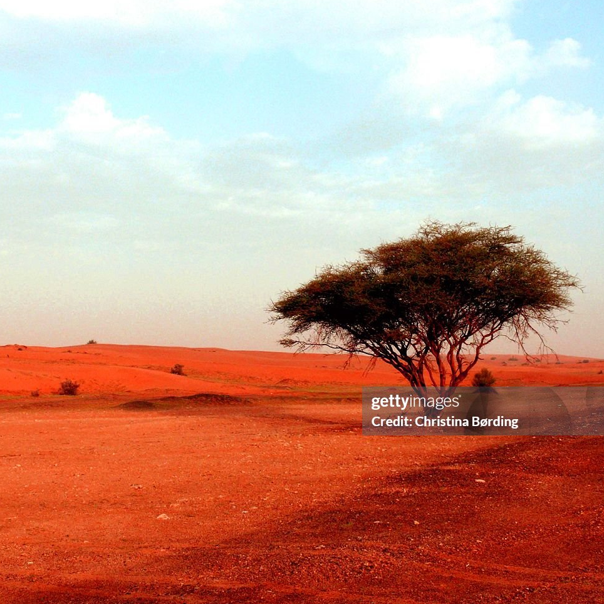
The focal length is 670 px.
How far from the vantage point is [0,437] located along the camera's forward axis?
17.6 metres

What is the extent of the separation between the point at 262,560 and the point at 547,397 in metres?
29.7

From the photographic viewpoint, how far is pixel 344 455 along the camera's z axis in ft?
47.6

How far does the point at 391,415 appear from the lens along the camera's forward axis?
24.5 m

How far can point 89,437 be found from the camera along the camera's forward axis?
17.7 meters

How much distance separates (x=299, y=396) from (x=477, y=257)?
2127cm

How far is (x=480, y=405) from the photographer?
2234cm

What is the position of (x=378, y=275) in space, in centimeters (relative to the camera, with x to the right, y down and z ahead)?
(241, -81, 2106)

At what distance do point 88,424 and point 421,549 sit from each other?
16.4m

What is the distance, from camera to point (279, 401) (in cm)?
3520

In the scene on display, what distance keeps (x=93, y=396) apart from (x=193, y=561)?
30.8 meters

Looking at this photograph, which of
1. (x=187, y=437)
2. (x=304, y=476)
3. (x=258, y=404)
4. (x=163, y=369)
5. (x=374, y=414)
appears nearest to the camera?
(x=304, y=476)

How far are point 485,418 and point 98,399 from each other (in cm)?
2019

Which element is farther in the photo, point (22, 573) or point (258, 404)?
point (258, 404)

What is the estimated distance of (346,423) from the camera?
2288 cm

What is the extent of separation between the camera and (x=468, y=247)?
2027 centimetres

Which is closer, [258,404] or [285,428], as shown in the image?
[285,428]

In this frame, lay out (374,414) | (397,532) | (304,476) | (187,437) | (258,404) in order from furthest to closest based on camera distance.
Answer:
(258,404)
(374,414)
(187,437)
(304,476)
(397,532)

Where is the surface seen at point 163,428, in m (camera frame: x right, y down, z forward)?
(-4.15, 3.80, 20.05)

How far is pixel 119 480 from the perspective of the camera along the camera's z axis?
11.7m

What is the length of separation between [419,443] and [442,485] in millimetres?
6117

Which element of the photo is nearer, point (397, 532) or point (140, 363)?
point (397, 532)

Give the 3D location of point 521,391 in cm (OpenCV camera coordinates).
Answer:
(1247, 507, 3816)
